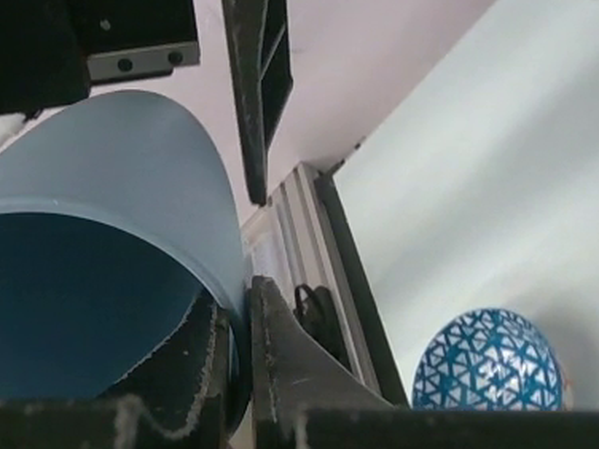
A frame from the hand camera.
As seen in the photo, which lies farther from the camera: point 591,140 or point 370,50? point 370,50
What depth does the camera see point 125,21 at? ~9.0 in
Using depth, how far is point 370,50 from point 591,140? ~12.6 in
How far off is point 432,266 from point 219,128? ~13.5 in
